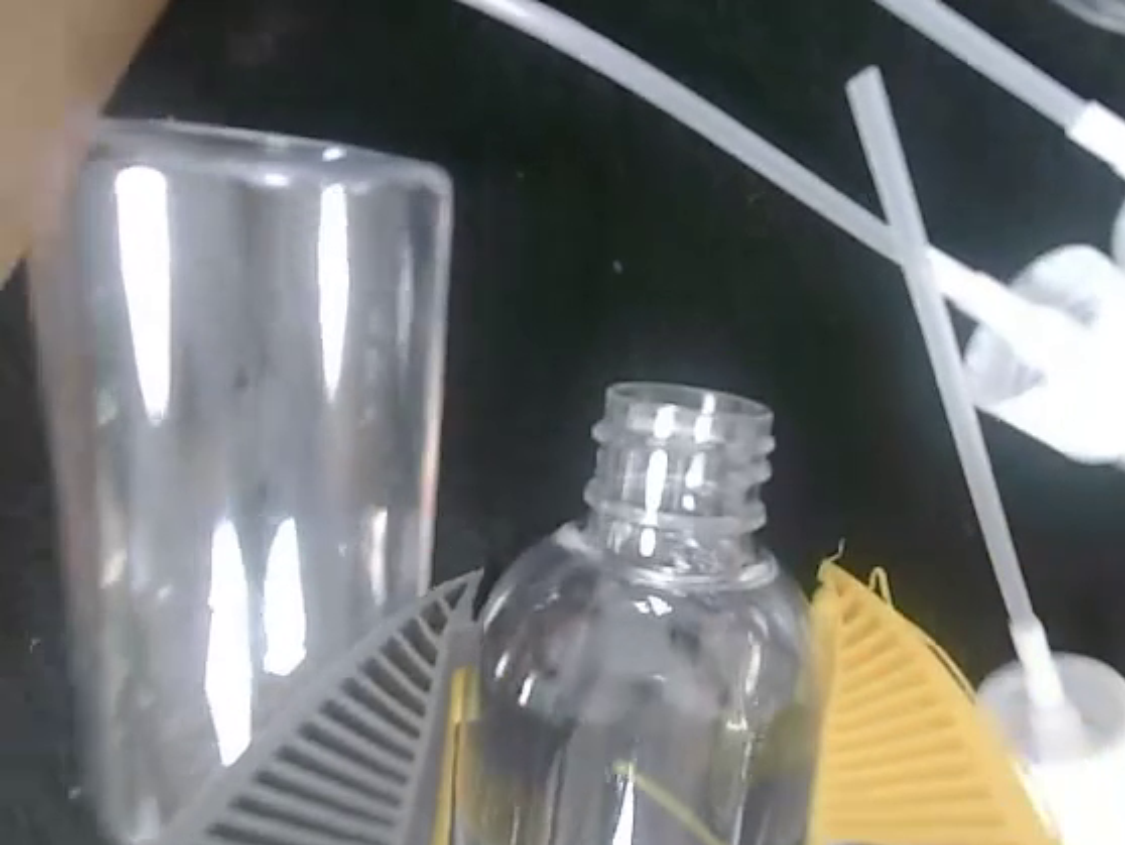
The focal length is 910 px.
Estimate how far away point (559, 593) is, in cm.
13.2
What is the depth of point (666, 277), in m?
0.137
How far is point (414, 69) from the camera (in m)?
0.129
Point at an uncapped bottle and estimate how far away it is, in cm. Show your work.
Pixel: (646, 686)
Endpoints: (481, 673), (809, 680)
Size in the image = √((809 - 481)² + (680 - 673)²) = 328 px
Physical size ≈ 4.8 cm
Distance = focal length · physical size / size in the image = 910 · 4.8 / 328 = 13.3 cm
